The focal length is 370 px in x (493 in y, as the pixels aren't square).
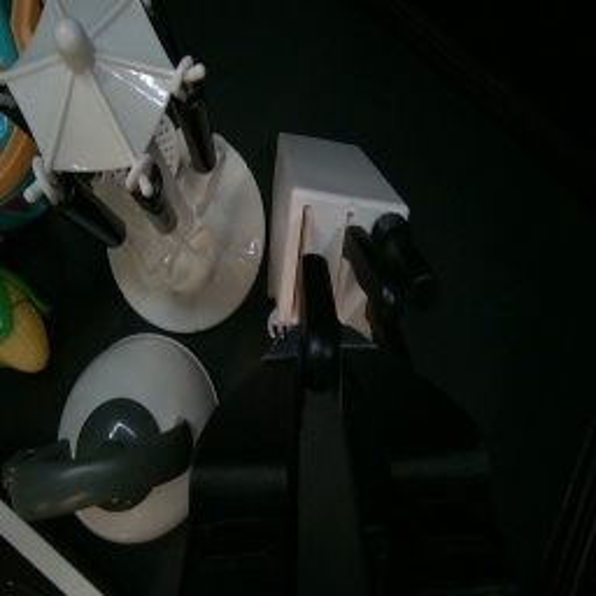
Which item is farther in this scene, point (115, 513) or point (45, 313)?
point (45, 313)

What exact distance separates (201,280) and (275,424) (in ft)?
0.611

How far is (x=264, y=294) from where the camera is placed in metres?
0.324

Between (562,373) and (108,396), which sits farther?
(562,373)

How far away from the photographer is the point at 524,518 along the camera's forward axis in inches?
12.82

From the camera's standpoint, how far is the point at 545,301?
34.2 cm

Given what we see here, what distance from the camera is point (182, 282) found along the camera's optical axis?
0.253 m

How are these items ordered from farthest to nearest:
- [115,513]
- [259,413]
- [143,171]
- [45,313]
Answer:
[45,313], [115,513], [143,171], [259,413]

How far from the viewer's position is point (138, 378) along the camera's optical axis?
26.0cm

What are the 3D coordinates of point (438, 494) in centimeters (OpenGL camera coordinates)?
(2.8, -2.9, -7.1)

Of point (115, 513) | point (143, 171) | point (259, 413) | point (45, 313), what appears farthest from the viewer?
point (45, 313)

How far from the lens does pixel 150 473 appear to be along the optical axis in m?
0.210

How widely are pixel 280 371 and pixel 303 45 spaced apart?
311mm

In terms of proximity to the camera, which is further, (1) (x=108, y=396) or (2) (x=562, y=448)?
(2) (x=562, y=448)

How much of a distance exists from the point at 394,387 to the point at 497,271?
0.300 metres

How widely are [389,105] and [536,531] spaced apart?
0.322 meters

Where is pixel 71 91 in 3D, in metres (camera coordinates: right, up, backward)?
(-0.081, 0.056, -0.130)

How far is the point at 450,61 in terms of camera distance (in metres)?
0.349

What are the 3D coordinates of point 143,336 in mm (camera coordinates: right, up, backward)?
(-123, -22, -291)

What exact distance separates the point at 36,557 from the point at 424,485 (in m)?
0.321

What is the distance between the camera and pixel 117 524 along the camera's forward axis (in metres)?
0.253

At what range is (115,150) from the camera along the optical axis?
0.444 feet

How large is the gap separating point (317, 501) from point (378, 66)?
0.998 feet
